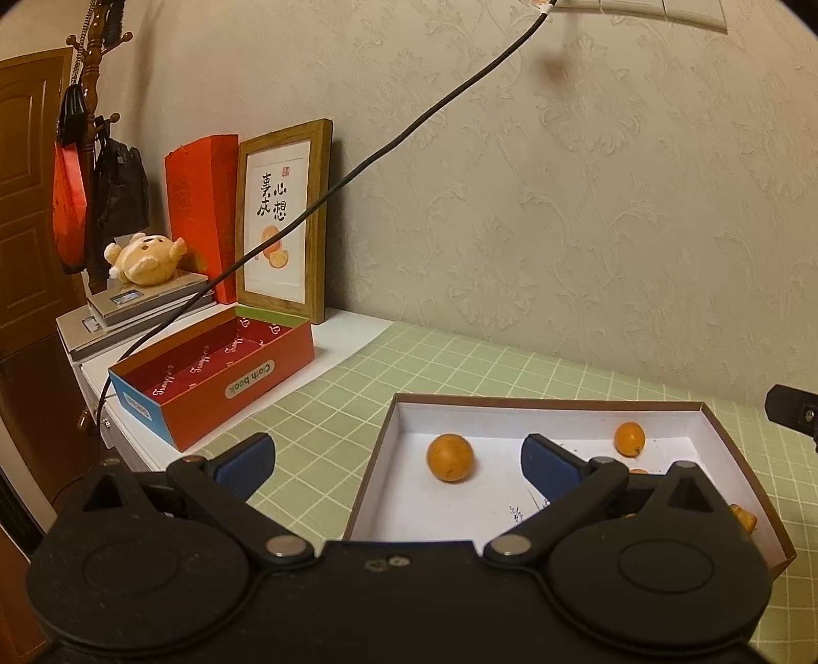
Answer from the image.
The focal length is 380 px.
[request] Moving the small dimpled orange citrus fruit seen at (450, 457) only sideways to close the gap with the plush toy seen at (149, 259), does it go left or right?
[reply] Left
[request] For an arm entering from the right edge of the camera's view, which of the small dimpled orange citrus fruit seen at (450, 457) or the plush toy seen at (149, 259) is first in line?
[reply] The small dimpled orange citrus fruit
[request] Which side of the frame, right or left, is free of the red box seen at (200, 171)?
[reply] Right
